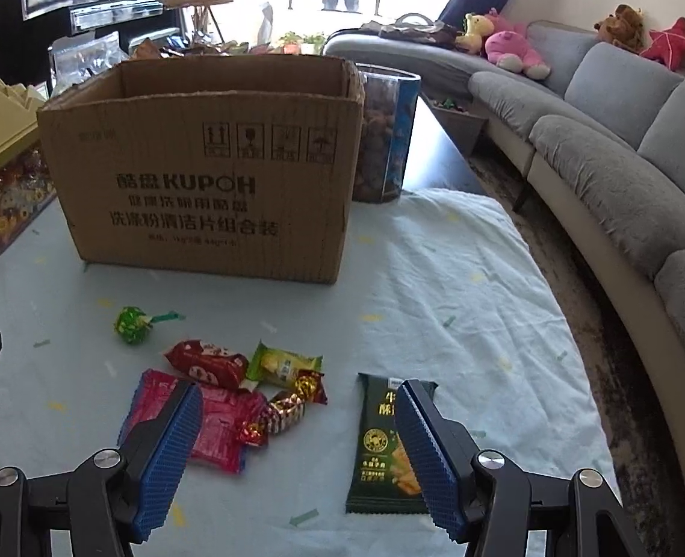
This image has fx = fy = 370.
Between point (124, 365) and point (88, 409), which is further from where the shot was taken? Reply in plain English.
point (124, 365)
I'd like to know which is nearer the camera: point (113, 102) or point (526, 34). Reply in plain English.
I'd say point (113, 102).
I'm wondering how far point (88, 409) is from point (124, 365). Reply in plain English.
About 0.041 m, straight-line.
Estimate the distance from the camera to point (60, 227). Reply in plain English.
It's roughly 0.307 m from the lens.
How far is point (242, 87) from me, looking through this camera? Reply in plain English.
Roughly 0.309 m from the viewpoint.
